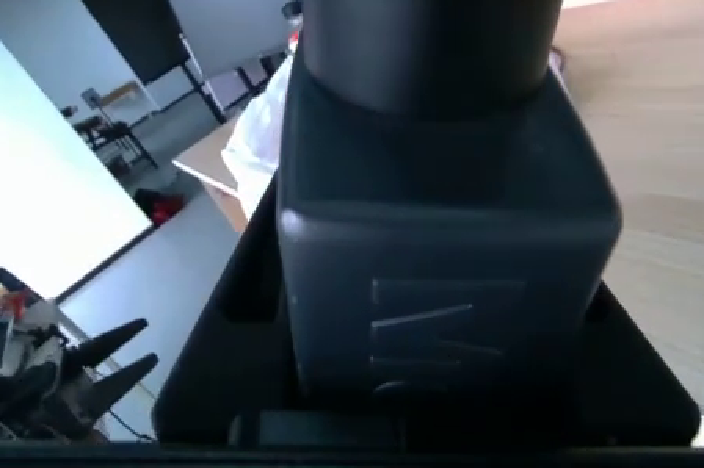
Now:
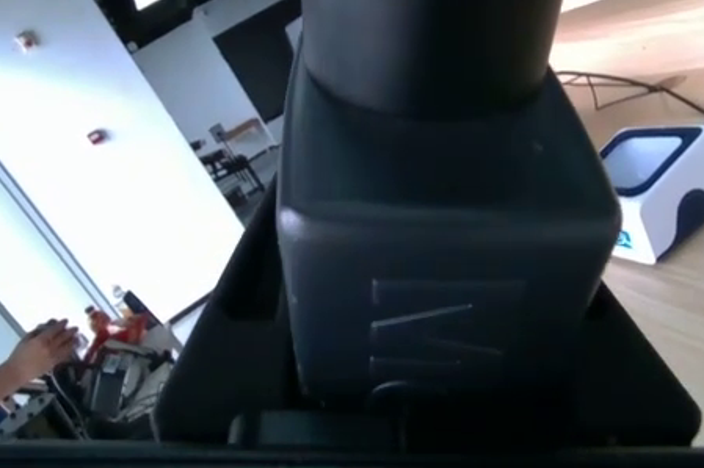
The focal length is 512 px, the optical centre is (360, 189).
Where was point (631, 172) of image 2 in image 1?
hidden
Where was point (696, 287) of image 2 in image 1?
hidden
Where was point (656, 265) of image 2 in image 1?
hidden
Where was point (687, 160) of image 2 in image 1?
hidden
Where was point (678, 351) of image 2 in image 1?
hidden
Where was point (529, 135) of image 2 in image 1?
on the gripper
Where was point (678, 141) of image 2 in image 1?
hidden
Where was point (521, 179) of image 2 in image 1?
on the gripper
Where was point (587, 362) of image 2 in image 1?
on the gripper
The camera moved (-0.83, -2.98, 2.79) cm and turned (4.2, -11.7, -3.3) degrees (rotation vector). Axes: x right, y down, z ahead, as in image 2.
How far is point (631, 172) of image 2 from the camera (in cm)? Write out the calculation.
Match in image 1: hidden, so can't triangulate
Depth by eye ~ 43.7 cm
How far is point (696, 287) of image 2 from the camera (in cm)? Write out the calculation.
Match in image 1: hidden, so can't triangulate
Depth by eye ~ 36.5 cm
